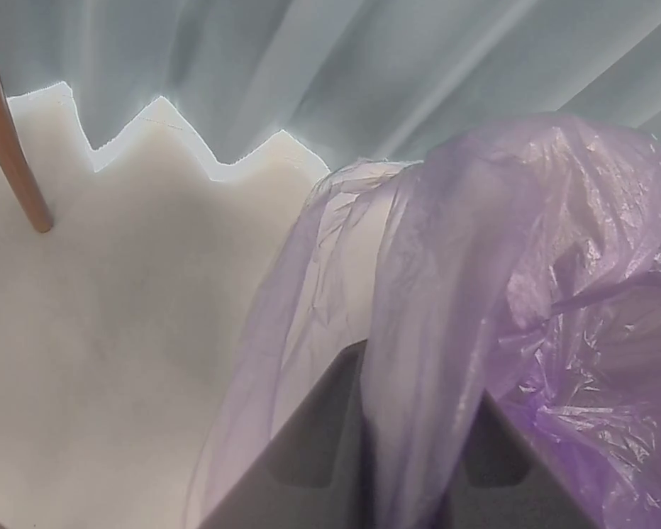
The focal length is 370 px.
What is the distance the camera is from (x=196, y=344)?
18.59 inches

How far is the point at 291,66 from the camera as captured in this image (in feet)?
1.30

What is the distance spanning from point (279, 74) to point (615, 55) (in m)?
0.43

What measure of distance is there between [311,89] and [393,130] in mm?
141

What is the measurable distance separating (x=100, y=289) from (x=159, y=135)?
9.69 inches

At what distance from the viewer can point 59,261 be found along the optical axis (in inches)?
16.65

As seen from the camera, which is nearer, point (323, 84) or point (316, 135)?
point (323, 84)

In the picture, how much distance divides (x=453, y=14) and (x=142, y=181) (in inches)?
18.52

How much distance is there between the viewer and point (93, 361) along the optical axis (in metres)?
0.41

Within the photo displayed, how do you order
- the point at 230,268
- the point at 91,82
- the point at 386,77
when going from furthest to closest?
the point at 230,268 → the point at 386,77 → the point at 91,82

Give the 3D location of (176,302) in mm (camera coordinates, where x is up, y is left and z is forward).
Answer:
(-54, 196, 478)

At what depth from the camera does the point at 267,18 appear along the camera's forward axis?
1.066ft

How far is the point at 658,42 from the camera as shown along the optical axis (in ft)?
1.14

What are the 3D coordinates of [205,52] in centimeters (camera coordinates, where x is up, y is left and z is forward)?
(25.8, 17.0, 41.2)

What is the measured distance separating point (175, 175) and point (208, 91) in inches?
5.43

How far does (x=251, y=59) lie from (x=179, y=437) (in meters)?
0.45

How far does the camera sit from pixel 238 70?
0.40 m

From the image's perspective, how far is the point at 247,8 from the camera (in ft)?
1.07

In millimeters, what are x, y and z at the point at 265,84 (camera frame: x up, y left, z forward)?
(207, 83, 400)

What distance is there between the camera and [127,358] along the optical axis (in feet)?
1.41

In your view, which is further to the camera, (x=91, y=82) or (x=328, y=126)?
(x=328, y=126)

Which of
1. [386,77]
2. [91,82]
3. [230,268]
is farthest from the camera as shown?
[230,268]

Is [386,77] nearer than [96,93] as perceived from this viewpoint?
No
